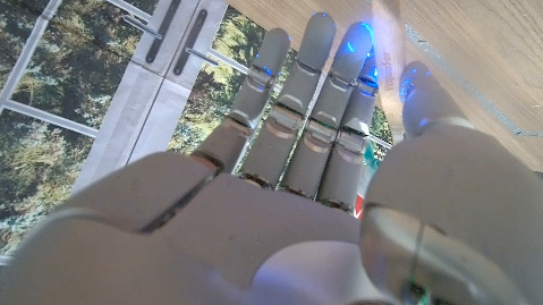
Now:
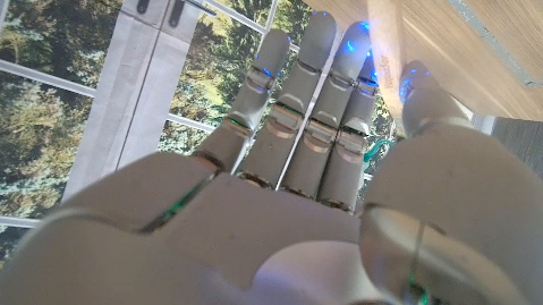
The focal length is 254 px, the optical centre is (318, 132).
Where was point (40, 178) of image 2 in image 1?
[31, 215]
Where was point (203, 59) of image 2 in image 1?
[202, 104]
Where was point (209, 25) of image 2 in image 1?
[210, 73]
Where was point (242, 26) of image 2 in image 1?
[241, 75]
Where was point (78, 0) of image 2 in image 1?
[94, 51]
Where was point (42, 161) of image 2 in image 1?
[36, 198]
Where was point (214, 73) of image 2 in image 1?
[212, 117]
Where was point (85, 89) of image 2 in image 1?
[89, 129]
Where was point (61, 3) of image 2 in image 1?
[78, 54]
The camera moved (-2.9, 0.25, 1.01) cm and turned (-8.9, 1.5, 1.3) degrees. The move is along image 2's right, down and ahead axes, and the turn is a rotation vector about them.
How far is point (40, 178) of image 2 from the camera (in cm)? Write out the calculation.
Same point in image 1: (31, 215)
Lens distortion: small, but non-square pixels can throw off triangulation
Estimated depth ≈ 37.6 cm
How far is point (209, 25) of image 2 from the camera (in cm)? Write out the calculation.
Same point in image 1: (210, 73)
Lens distortion: small, but non-square pixels can throw off triangulation
Estimated depth ≈ 44.8 cm
